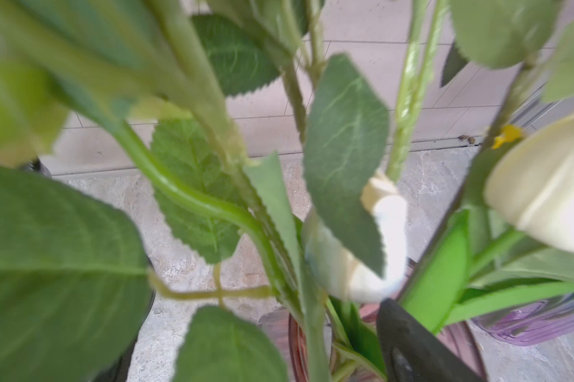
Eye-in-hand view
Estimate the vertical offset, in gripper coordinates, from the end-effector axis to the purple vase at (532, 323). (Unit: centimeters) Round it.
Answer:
It's 21 cm down.
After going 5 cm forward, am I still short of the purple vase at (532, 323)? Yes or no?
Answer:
Yes
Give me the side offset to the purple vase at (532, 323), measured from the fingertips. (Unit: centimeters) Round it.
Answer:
Should be 31 cm right.
